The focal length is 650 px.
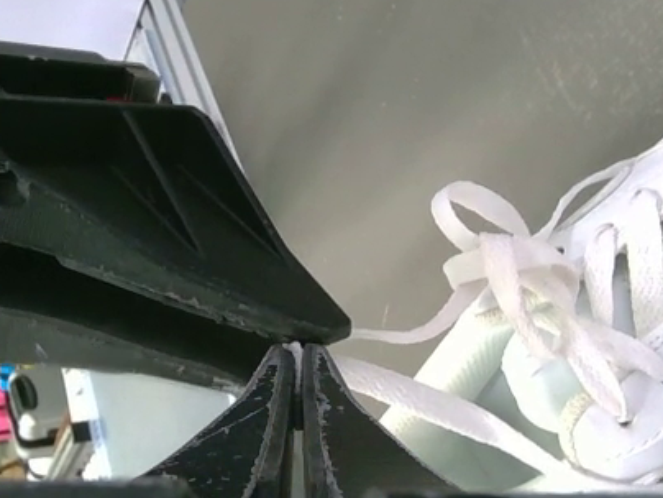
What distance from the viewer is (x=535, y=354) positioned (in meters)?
0.170

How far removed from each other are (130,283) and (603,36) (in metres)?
0.232

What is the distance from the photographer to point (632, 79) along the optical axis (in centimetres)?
26.7

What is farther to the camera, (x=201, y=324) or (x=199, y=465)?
(x=201, y=324)

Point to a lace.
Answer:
(416, 390)

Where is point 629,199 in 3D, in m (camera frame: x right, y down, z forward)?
(0.081, -0.013, 0.177)

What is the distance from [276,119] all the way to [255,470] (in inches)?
16.93

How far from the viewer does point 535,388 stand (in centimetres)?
18.1

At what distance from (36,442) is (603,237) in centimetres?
278.9

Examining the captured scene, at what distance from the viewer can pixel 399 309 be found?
379mm

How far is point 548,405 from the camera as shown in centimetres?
18.0

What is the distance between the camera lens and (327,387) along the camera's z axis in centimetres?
11.3

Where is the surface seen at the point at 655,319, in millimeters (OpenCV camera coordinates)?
(81, 18, 161)

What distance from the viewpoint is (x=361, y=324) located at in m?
0.408

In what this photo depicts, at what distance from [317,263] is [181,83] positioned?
0.283 meters

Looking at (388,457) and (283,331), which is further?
(283,331)

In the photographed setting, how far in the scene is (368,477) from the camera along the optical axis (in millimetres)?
76

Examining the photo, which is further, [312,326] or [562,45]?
[562,45]
